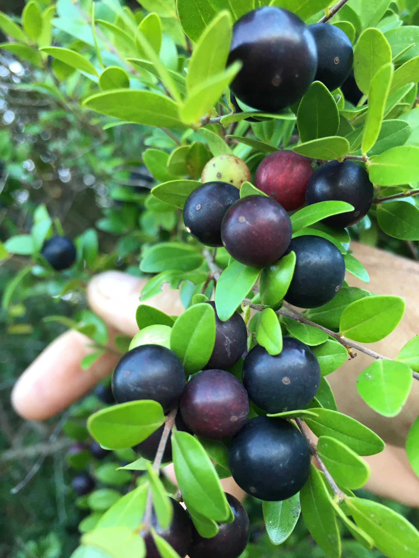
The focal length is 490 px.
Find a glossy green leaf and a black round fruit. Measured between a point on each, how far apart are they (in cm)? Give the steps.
Glossy green leaf: pixel (137, 108), depth ≈ 10.2 cm
Black round fruit: pixel (272, 58), depth ≈ 9.7 cm
Gap in the image plane ≈ 2.9 cm
Depth gap = 10.2 - 9.7 = 0.5 cm
Straight-line distance = sqrt(gap in the image plane^2 + depth gap^2) = sqrt(2.9^2 + 0.5^2) = 2.9 cm
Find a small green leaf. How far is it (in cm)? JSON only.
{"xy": [376, 106], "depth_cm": 10.2}
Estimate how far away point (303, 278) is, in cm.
10.9
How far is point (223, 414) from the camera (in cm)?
10.4
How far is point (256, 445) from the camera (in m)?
0.10
